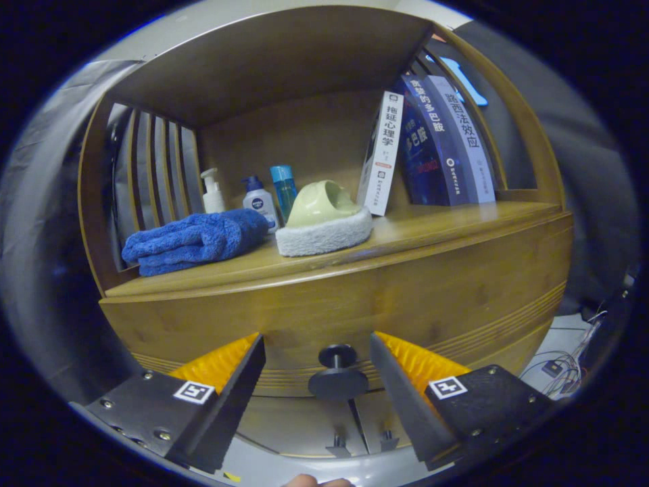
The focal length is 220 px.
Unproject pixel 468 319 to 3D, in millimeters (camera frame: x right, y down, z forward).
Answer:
(112, 66, 135)

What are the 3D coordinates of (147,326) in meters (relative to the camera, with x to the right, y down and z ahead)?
(-0.171, 0.089, 0.146)

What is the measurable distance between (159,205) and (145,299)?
0.26m

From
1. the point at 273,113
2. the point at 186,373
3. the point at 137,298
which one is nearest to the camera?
the point at 186,373

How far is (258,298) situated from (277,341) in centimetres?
4.0

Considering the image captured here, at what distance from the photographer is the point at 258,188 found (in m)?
0.43

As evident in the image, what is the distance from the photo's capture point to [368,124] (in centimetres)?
46.1

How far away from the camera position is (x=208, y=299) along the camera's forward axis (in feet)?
0.44

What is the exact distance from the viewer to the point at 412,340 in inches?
5.45

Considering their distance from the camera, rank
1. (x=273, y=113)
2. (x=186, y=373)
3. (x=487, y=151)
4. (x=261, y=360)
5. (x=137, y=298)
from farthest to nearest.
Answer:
(x=273, y=113), (x=487, y=151), (x=137, y=298), (x=261, y=360), (x=186, y=373)

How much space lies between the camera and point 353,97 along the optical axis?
44.7 centimetres

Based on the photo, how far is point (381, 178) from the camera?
313 mm

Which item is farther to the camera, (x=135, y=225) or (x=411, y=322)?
(x=135, y=225)

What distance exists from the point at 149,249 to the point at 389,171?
348 millimetres

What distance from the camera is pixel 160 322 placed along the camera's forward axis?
0.14 m

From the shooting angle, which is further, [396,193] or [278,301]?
[396,193]

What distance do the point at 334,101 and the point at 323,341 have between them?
0.58 meters

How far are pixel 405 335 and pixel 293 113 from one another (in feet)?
1.87

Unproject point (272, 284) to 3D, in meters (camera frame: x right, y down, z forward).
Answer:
(-0.033, 0.029, 0.134)

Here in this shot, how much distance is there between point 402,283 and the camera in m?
0.13

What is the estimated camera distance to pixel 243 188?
1.632 feet

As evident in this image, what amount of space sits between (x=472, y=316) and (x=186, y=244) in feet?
0.92

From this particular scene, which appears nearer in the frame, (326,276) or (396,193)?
(326,276)
